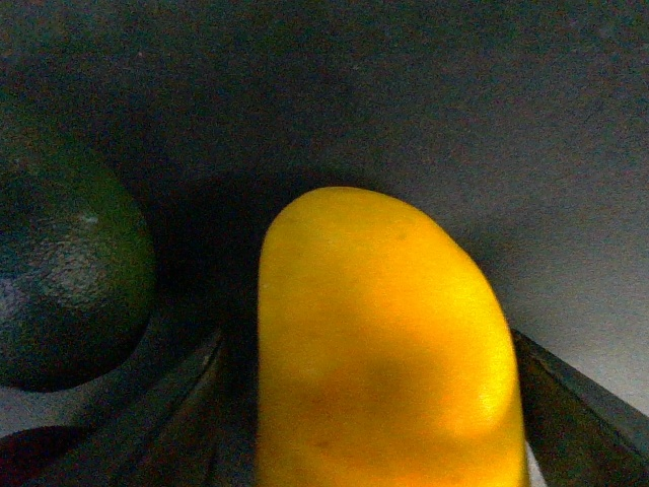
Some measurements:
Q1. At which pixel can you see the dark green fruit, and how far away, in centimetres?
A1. (62, 284), 8.2 centimetres

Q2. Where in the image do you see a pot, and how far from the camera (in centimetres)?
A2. pot not visible

